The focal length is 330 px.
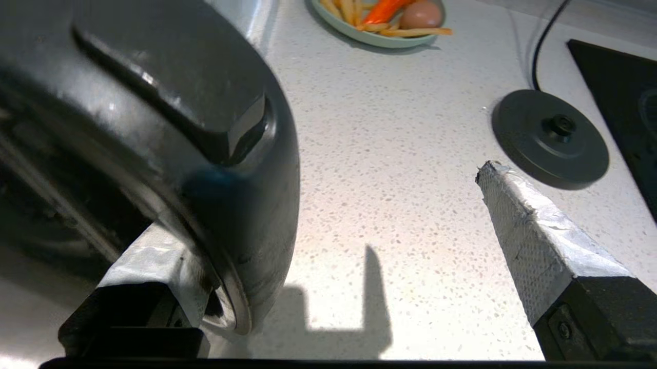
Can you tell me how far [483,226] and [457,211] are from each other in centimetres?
2.9

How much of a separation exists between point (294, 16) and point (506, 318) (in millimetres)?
425

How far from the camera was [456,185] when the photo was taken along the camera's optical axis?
13.61 inches

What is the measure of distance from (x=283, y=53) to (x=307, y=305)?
0.29 m

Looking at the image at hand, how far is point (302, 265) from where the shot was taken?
0.882 ft

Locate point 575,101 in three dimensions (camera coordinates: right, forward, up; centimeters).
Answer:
(35.0, 46.7, 12.7)

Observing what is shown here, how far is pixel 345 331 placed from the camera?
0.25 metres

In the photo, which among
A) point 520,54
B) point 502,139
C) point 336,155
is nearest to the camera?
point 336,155

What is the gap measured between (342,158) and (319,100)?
3.12 inches

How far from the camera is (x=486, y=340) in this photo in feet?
0.88

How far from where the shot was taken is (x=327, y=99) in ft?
1.22

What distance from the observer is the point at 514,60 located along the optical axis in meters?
0.49

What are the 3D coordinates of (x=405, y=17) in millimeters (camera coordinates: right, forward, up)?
(104, 450, 236)

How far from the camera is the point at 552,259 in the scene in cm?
8.2

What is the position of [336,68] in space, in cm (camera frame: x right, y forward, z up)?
(0.9, 40.1, 14.7)

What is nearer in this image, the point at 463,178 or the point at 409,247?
the point at 409,247

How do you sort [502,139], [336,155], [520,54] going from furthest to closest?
[520,54] → [502,139] → [336,155]

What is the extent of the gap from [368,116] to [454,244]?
0.16 meters

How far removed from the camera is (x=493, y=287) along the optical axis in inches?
11.56

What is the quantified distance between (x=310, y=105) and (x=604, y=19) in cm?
59.3

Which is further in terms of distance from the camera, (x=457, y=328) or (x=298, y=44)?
(x=298, y=44)

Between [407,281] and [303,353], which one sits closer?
[303,353]

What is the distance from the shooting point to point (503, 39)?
1.695ft
